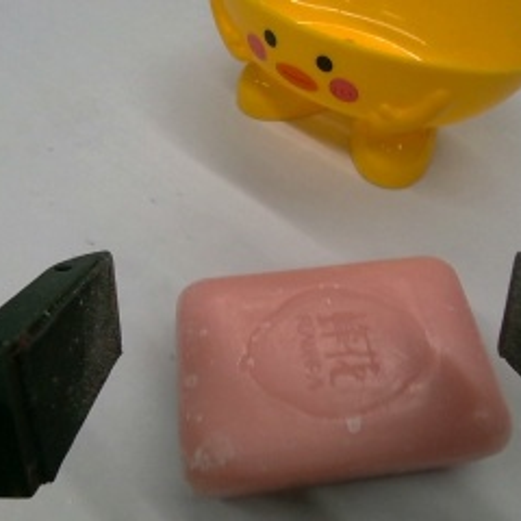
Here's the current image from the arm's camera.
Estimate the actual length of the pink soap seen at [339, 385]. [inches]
2.9 in

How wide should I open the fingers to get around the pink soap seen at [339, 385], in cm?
5.1 cm

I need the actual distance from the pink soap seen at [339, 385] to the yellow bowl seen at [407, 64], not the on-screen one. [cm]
8.9 cm

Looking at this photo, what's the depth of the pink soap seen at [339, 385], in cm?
10.8 cm

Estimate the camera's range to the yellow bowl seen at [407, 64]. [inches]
5.2 in

